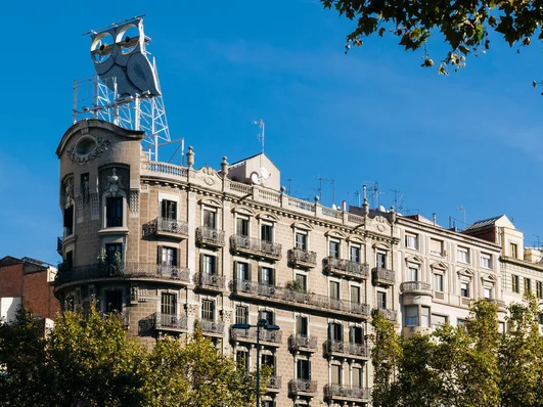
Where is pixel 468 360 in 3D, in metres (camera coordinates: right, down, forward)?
(11.97, 9.52, 75.79)

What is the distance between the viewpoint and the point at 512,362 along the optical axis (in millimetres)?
79244

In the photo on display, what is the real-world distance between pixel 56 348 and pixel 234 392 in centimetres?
1087

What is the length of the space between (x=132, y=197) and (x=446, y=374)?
75.3 ft

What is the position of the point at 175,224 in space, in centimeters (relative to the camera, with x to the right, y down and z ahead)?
(-615, 134, 7992)

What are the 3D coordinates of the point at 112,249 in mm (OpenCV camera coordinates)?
(-10120, 2905, 79713)

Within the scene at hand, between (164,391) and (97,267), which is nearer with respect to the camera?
(164,391)

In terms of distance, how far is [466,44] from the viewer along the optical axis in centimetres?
2914

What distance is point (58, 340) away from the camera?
2609 inches

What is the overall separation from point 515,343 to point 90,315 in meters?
27.1

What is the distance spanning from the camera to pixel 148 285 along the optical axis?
3094 inches

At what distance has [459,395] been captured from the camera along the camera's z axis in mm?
75793

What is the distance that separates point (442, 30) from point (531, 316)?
178ft

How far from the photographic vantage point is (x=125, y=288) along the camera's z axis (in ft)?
258

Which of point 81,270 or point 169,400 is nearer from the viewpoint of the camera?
point 169,400

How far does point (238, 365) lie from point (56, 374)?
506 inches

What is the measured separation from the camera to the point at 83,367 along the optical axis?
6446 centimetres

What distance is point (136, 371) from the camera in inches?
2605

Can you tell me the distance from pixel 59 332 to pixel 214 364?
8.79 meters

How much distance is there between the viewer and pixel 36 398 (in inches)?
2517
